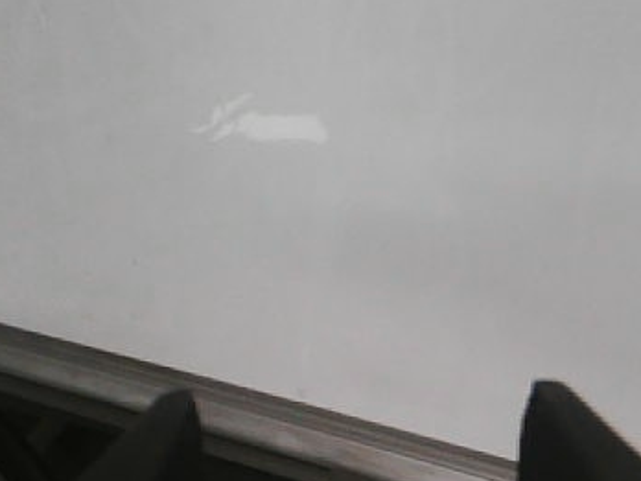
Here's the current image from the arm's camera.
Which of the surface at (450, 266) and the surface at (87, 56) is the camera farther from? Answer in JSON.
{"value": "surface at (87, 56)"}
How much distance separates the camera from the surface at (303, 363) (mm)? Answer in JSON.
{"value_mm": 347}
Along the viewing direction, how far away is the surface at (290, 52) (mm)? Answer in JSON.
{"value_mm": 328}
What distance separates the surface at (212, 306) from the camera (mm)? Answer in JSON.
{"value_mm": 362}
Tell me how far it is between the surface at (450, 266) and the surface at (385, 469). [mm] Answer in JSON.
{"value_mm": 76}
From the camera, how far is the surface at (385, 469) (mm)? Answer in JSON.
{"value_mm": 323}
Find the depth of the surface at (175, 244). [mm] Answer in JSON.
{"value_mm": 366}
